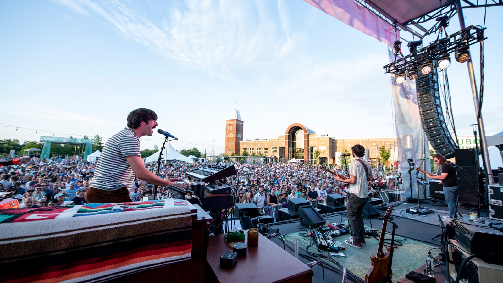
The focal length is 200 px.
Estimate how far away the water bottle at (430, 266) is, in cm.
237.9
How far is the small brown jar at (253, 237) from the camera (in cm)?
166.1
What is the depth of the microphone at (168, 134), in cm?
299.2
